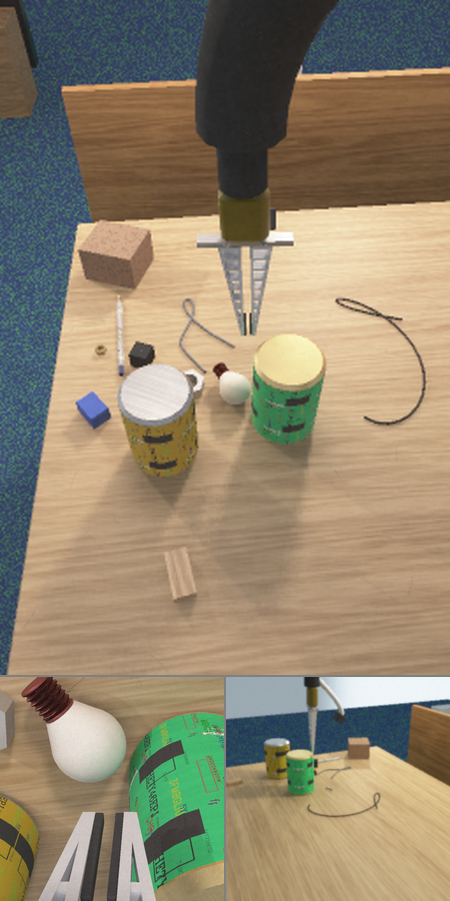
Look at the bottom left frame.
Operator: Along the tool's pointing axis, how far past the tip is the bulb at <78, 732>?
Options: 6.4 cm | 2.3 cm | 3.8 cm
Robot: 6.4 cm
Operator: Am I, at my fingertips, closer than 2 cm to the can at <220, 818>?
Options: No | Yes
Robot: No
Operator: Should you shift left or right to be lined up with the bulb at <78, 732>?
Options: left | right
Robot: left
